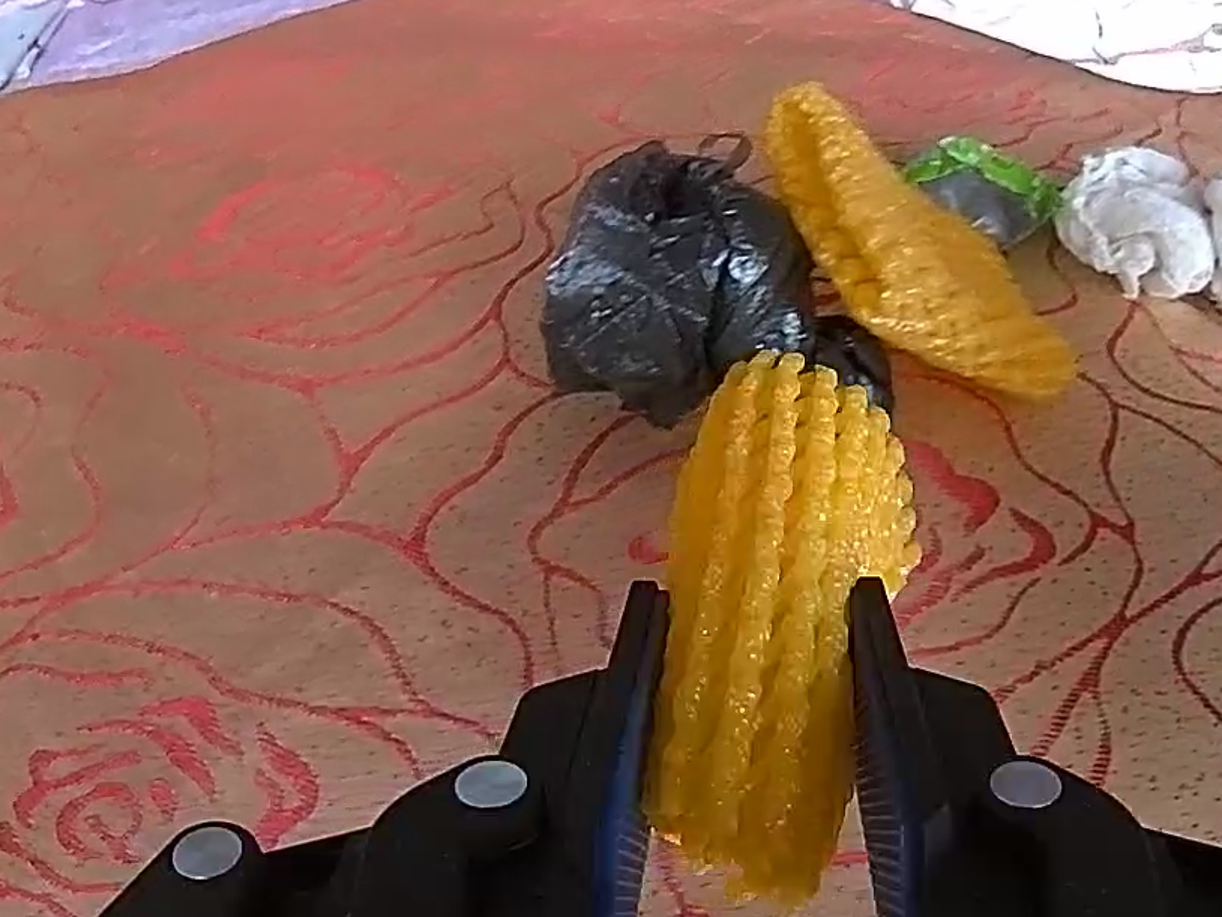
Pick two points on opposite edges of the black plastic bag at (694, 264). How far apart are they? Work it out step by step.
Actual size ≈ 5.2 cm
Edge pixels: (545, 346), (786, 215)
Apparent size = sqrt((786 - 545)^2 + (346 - 215)^2) = 274 px
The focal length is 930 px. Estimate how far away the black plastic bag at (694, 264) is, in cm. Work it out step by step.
Depth = focal length * actual size / apparent size = 930 * 5.2 / 274 = 17.6 cm
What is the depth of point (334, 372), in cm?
19.9
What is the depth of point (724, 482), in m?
0.122
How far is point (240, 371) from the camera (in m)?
0.196
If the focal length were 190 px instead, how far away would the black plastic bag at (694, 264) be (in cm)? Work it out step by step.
Depth = focal length * actual size / apparent size = 190 * 5.2 / 274 = 3.6 cm
